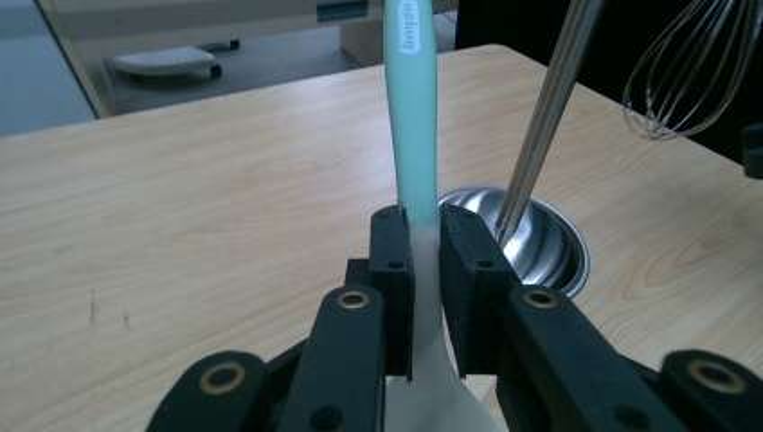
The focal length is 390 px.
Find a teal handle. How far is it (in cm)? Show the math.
Pixel: (409, 24)
Edge pixels: (391, 114), (436, 112)
Size in the image = √((436 − 391)² + (114 − 112)²) = 45 px
True size ≈ 1.2 cm
Distance from the camera = focal length × true size / size in the image = 390 × 1.2 / 45 = 10.4 cm
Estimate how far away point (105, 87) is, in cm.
142.9
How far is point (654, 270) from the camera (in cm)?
32.8
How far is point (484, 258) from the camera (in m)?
0.078
